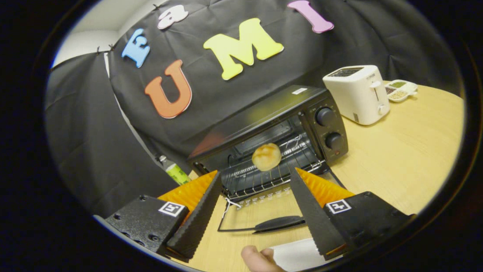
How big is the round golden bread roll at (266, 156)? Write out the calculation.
Actual span: about 6.5 cm
Opposite edges: (253, 163), (280, 150)
Span in the image = sqrt((280 - 253)^2 + (163 - 150)^2) = 30 px
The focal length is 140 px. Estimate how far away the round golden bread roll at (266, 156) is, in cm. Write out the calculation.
Distance = focal length * actual span / span in the image = 140 * 6.5 / 30 = 30.3 cm
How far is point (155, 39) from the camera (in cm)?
66.6
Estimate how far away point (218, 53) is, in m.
0.67
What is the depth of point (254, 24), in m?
0.63
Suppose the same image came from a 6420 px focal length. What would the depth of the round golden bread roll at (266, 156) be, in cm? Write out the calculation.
Distance = focal length * actual span / span in the image = 6420 * 6.5 / 30 = 1391.0 cm
